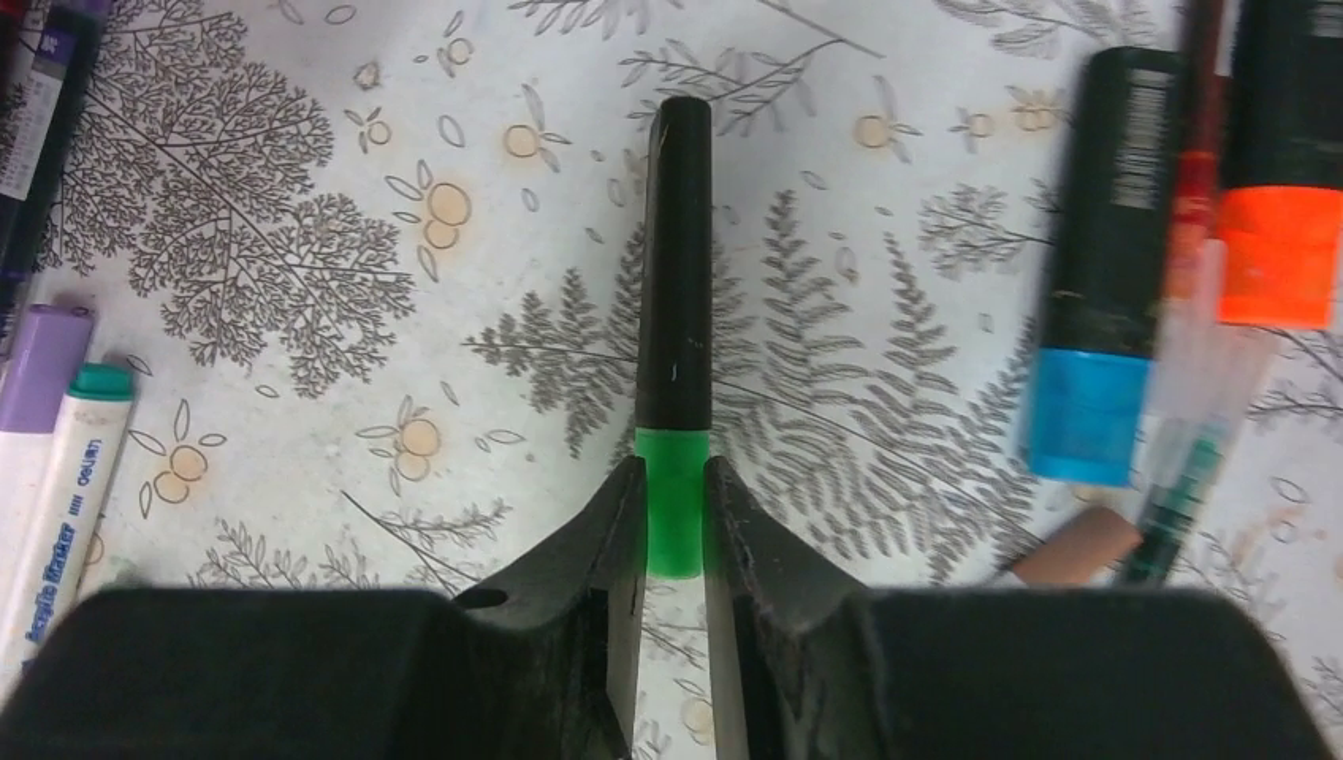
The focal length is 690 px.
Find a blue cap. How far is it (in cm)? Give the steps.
Pixel: (1088, 383)
Edges: (1077, 480), (1095, 353)
Apparent size = √((1095 - 1077)² + (480 - 353)²) = 128 px
Real size ≈ 3.1 cm
Distance from the camera = focal length · real size / apparent size = 690 · 3.1 / 128 = 16.7 cm
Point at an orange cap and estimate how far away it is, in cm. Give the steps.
Pixel: (1280, 220)
Edges: (1273, 325), (1282, 186)
Apparent size = √((1282 - 1273)² + (325 - 186)²) = 139 px
Real size ≈ 3.3 cm
Distance from the camera = focal length · real size / apparent size = 690 · 3.3 / 139 = 16.4 cm
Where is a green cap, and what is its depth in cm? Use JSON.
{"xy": [100, 383], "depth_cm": 16.6}
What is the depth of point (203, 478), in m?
0.177
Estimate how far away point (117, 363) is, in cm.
17.4
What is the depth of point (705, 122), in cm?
15.6
